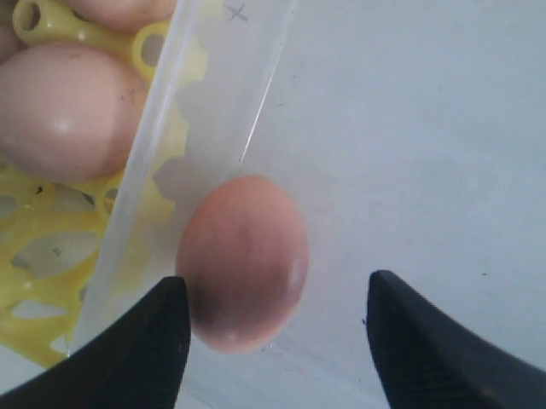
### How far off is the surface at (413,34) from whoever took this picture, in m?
Depth: 0.147 m.

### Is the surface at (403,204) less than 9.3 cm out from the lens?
No.

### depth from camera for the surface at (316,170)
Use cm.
The surface at (316,170) sits about 16.0 cm away.

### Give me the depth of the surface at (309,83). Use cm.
I'd estimate 16.0 cm.

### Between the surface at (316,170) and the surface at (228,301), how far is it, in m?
Estimated: 0.066 m.

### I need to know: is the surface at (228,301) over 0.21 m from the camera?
No.

